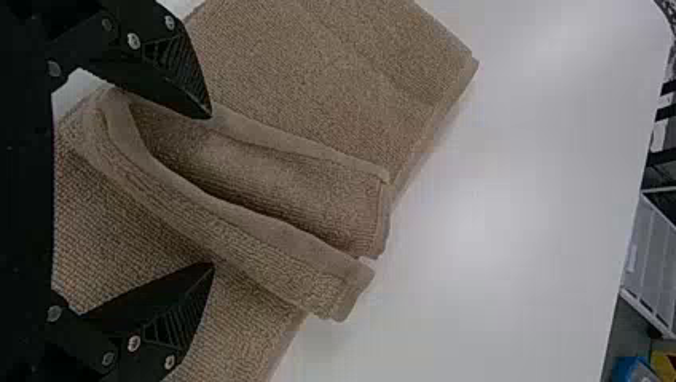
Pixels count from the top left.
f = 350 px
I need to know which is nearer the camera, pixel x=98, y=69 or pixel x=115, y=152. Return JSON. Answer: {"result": "pixel x=98, y=69"}
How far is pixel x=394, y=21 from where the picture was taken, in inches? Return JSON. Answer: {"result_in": 10.0}
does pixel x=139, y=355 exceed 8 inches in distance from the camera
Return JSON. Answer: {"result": false}
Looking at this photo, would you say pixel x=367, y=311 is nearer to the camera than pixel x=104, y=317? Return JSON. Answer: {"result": false}
